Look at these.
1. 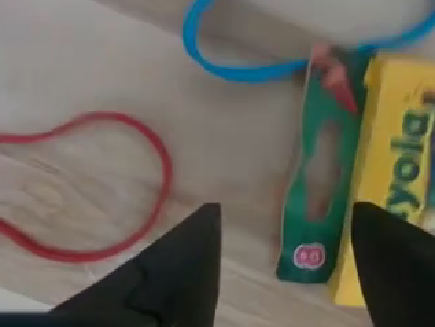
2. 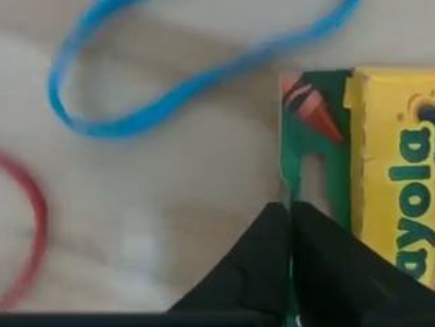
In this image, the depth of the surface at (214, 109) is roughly 4.3 inches.
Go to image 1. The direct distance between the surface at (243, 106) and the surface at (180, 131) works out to 0.8 inches.
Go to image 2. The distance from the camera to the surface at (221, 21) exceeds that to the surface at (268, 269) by 1.4 inches.
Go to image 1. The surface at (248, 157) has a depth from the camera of 5.2 inches.
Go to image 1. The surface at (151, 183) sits 5.3 inches from the camera.
